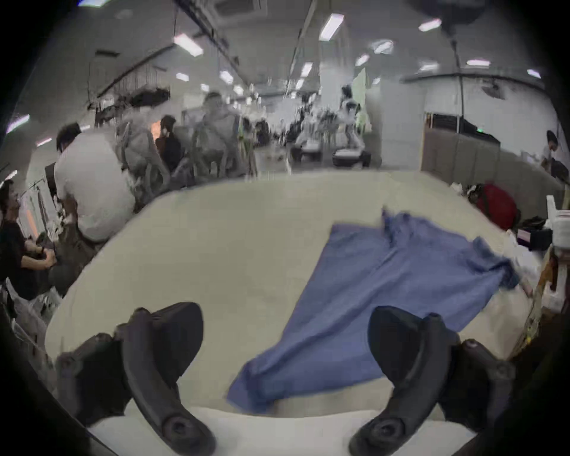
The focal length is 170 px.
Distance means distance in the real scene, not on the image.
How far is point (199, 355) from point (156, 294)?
0.19m

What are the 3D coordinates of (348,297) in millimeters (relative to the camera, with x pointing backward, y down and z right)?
(-267, 120, 111)

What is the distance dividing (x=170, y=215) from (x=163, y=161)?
2.752 feet

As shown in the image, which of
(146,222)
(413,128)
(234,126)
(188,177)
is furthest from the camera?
(413,128)

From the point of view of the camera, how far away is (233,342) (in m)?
0.21

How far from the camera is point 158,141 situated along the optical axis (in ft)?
3.71

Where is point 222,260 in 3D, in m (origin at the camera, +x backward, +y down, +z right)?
(-0.384, 0.078, -0.150)

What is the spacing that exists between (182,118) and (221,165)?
494 millimetres

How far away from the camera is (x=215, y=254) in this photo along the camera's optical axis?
15.99 inches

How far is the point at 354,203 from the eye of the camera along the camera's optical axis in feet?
1.92

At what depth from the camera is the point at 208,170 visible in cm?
122.9

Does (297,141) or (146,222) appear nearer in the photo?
(146,222)

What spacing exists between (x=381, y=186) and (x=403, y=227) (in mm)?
394

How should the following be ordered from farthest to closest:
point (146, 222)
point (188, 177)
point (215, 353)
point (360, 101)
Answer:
1. point (360, 101)
2. point (188, 177)
3. point (146, 222)
4. point (215, 353)

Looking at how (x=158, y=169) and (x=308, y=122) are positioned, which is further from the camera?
(x=308, y=122)

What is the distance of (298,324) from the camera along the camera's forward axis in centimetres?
24.0

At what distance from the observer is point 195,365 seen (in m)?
0.17

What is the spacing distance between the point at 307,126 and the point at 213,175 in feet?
9.37

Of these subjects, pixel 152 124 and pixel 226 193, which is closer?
pixel 226 193

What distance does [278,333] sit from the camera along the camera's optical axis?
0.23m

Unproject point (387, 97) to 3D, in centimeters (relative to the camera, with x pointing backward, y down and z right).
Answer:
(-203.9, -232.4, 181.0)

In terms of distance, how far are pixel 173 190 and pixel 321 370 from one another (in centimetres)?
161.2

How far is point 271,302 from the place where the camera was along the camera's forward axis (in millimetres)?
279
